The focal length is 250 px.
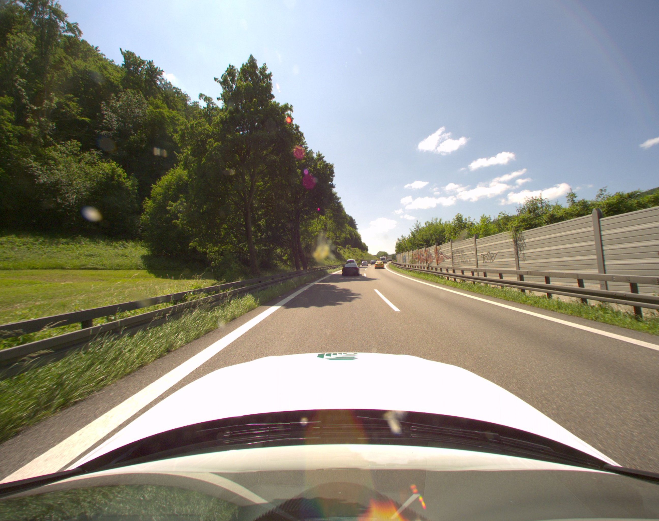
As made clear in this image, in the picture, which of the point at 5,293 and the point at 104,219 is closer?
the point at 5,293

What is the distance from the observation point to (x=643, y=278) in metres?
5.99

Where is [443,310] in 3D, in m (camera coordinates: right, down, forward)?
(3.40, 1.59, 7.70)

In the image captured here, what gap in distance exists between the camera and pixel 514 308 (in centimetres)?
814

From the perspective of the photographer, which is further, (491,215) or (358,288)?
(491,215)

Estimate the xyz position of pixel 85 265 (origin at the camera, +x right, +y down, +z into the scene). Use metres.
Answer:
(-22.24, 0.54, 22.06)

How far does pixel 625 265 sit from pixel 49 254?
3746 centimetres

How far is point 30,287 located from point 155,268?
35.3ft

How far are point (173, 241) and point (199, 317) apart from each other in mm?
32065

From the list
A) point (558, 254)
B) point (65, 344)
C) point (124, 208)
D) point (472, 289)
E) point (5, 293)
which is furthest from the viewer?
point (124, 208)

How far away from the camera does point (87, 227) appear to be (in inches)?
1302

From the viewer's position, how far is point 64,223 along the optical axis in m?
37.9

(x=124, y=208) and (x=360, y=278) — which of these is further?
(x=124, y=208)

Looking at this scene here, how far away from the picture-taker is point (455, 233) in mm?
26390

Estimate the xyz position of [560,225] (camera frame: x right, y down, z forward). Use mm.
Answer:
(9207, -1349, 10024)

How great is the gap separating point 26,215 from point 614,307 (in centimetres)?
5434

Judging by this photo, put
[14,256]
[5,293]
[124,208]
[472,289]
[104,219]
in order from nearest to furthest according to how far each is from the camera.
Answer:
[472,289]
[5,293]
[14,256]
[124,208]
[104,219]

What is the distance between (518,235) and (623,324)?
762 cm

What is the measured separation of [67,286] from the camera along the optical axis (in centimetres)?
1632

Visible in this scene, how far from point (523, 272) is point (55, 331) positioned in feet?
44.2

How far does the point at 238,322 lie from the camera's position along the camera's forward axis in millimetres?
6274

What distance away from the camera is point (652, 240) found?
23.2 ft

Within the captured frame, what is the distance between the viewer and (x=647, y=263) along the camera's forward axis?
719 cm
